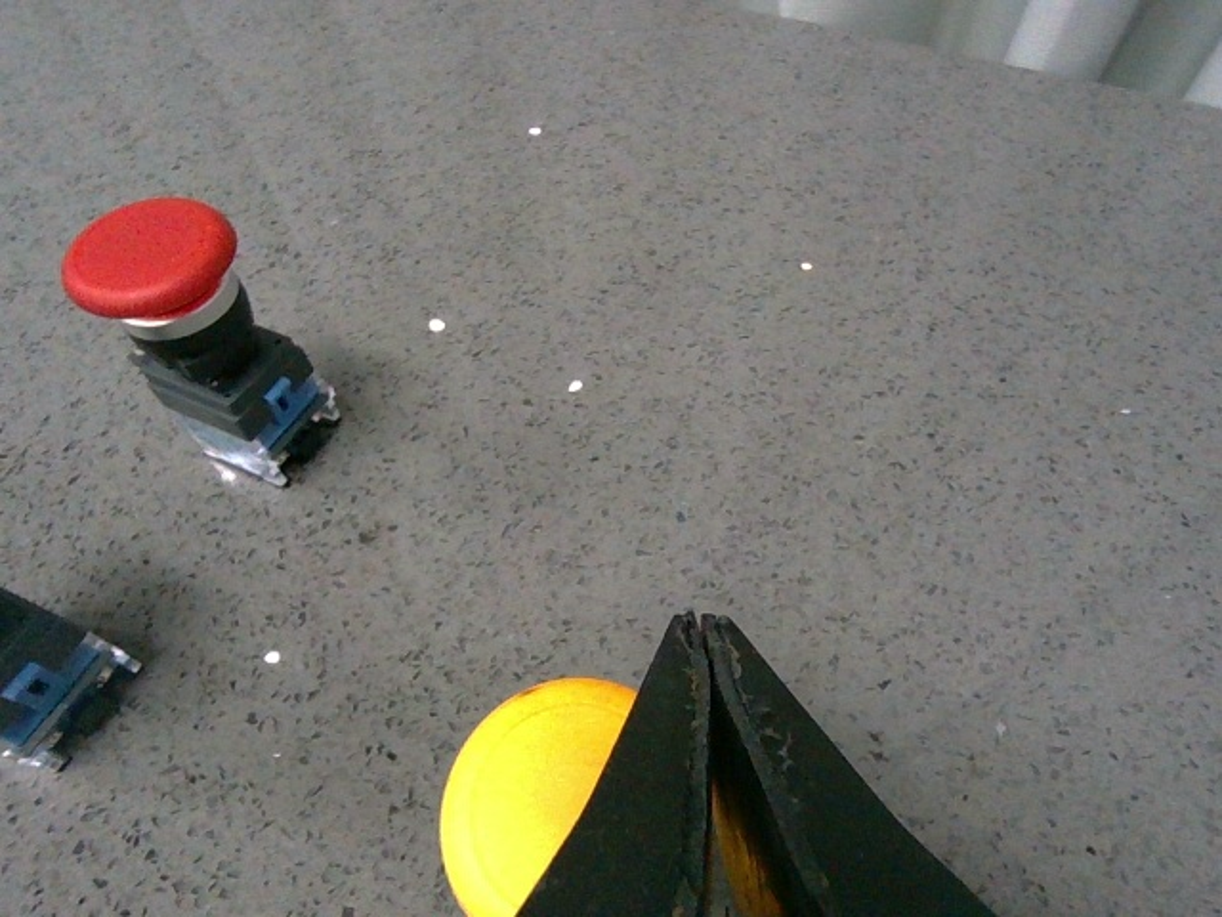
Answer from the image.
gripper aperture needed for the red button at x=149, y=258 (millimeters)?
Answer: The red button at x=149, y=258 measures 37 mm across.
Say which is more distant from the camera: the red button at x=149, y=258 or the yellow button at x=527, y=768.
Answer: Comparing how far the red button at x=149, y=258 and the yellow button at x=527, y=768 are from the camera, the farther is the red button.
